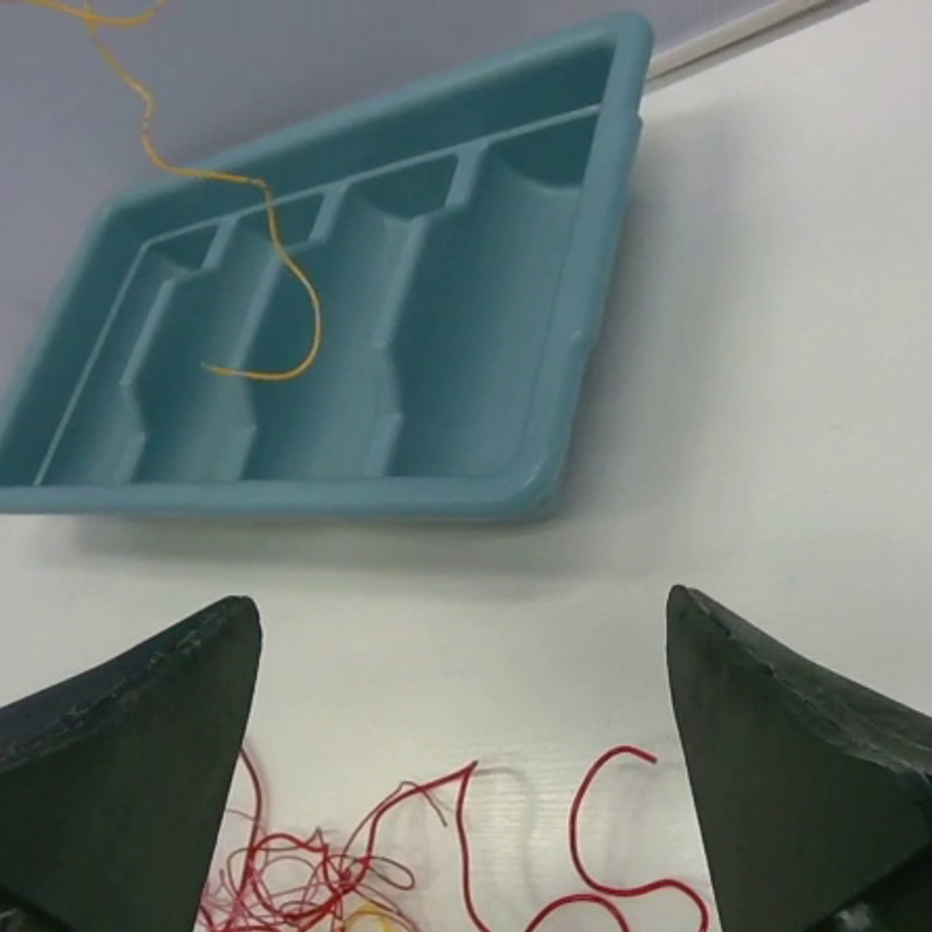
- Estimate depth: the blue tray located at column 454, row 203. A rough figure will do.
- 51 cm
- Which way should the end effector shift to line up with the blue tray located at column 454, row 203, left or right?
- Left
